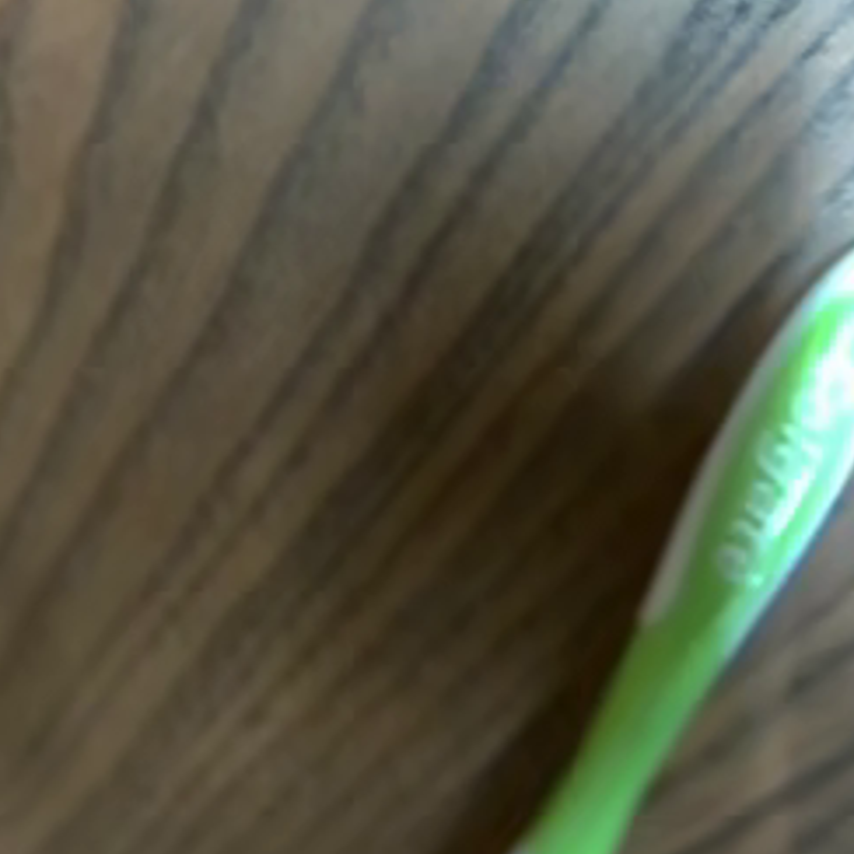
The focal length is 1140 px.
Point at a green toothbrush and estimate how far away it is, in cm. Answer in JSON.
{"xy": [785, 449], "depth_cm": 12.7}
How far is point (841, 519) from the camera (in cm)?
13.4
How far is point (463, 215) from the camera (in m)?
0.138
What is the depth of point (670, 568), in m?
0.135
